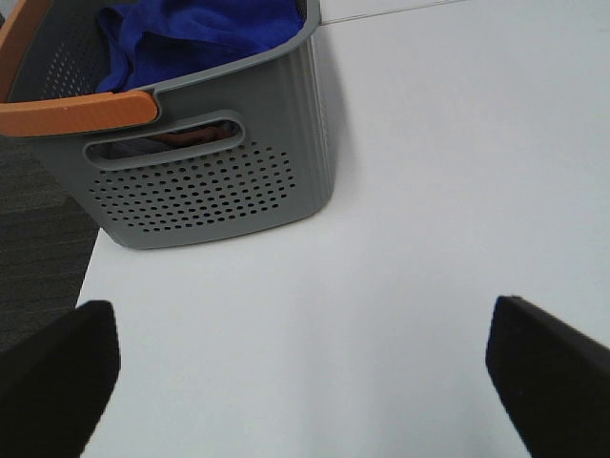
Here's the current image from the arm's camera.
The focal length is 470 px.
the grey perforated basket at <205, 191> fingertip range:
293 millimetres.
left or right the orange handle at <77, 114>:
Left.
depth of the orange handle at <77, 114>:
312 millimetres.
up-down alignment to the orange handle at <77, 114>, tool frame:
19 millimetres up.
